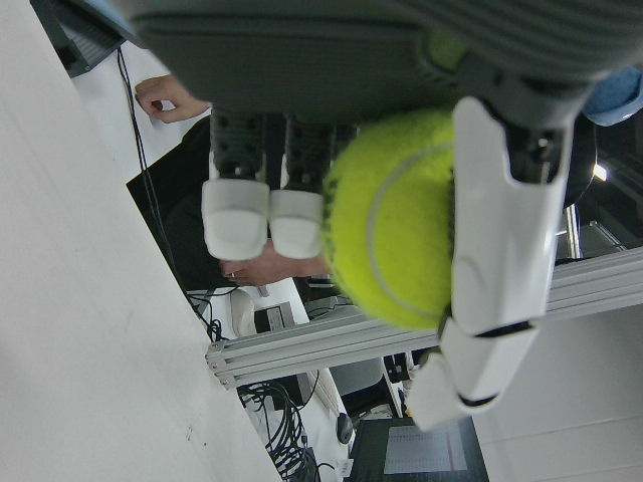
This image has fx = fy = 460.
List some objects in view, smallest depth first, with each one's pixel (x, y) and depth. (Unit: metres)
1. aluminum profile beam: [610, 281], 0.547 m
2. computer monitor: [80, 36], 0.616 m
3. black cable bundle: [287, 448], 0.939 m
4. computer monitor: [386, 450], 1.217 m
5. black computer mouse: [344, 422], 1.598 m

